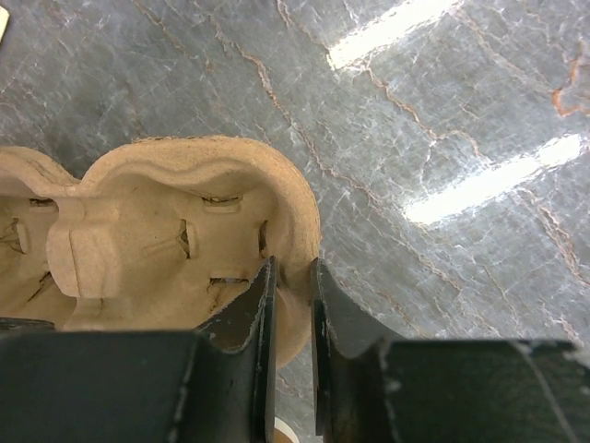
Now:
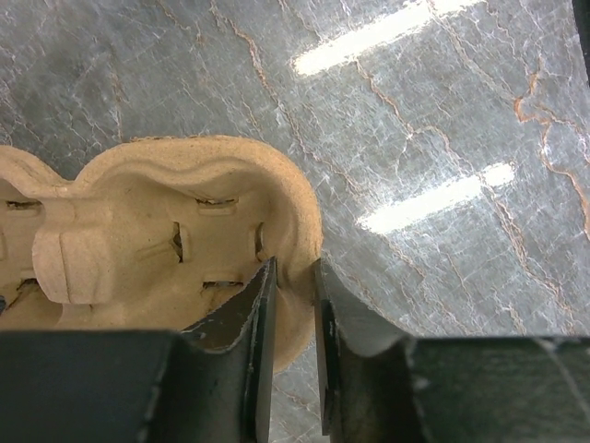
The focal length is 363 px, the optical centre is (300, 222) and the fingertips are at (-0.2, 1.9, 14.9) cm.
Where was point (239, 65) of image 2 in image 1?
[249, 88]
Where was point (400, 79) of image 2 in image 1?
[418, 84]
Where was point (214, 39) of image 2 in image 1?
[222, 64]
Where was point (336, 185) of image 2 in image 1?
[358, 200]
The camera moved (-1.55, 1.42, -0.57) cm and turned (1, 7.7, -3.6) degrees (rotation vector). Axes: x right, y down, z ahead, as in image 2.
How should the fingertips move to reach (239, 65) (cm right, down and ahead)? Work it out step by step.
Match in image 1: (249, 88)
Lens distortion: small
Corrected for the turn = (249, 88) rotated by (-1, -7.7, 3.6) degrees = (207, 87)
Parallax in x = 207 - 239 = -32 px
Pixels from centre = 207 - 300 = -93 px
Depth = (focal length · move right - pixels from centre · move ahead) / parallax = (363 · (-1.55) - (-93) · (-0.57)) / (-32) = (-562.65 - 53.01) / (-32) = -615.66 / (-32) = 19.2 cm
Right of the camera = (x - centre x) · depth / focal length = (239 - 300) · 19.2 / 363 = -3.2 cm
Down from the camera = (y - centre y) · depth / focal length = (65 - 222) · 19.2 / 363 = -8.3 cm
From the fingertips = (right, down, depth) - fingertips = (-3.2, -8.3, 19.2) - (-0.2, 1.9, 14.9) = (-3.0, -10.2, 4.3) cm
Between the fingers? no
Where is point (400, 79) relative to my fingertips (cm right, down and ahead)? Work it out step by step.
Match in image 1: (418, 84)
Lens distortion: small
Corrected for the turn = (418, 84) rotated by (-1, -7.7, 3.6) degrees = (373, 102)
Parallax in x = 373 - 400 = -27 px
Pixels from centre = 373 - 300 = 73 px
Depth = (focal length · move right - pixels from centre · move ahead) / parallax = (363 · (-1.55) - 73 · (-0.57)) / (-27) = (-562.65 - (-41.61)) / (-27) = -521.04 / (-27) = 19.3 cm
Right of the camera = (x - centre x) · depth / focal length = (400 - 300) · 19.3 / 363 = 5.3 cm
Down from the camera = (y - centre y) · depth / focal length = (79 - 222) · 19.3 / 363 = -7.6 cm
From the fingertips = (right, down, depth) - fingertips = (5.3, -7.6, 19.3) - (-0.2, 1.9, 14.9) = (5.5, -9.5, 4.4) cm
Between the fingers? no
